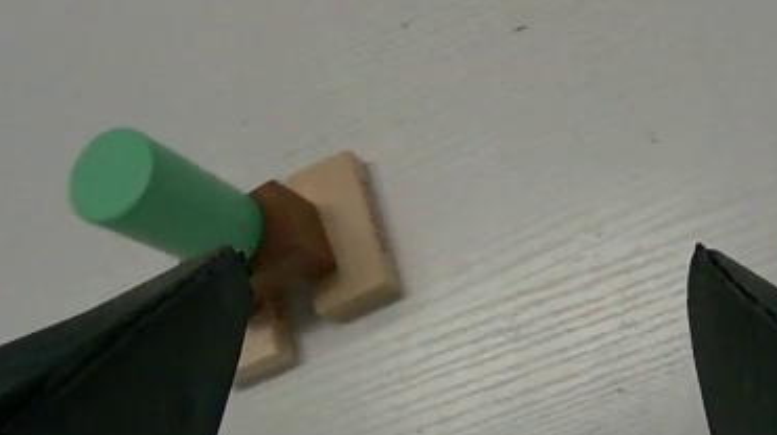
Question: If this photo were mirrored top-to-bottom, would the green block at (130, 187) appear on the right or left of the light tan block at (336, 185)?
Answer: left

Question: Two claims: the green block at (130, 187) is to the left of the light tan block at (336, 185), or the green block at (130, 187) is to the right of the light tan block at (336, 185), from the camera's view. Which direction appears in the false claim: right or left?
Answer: right

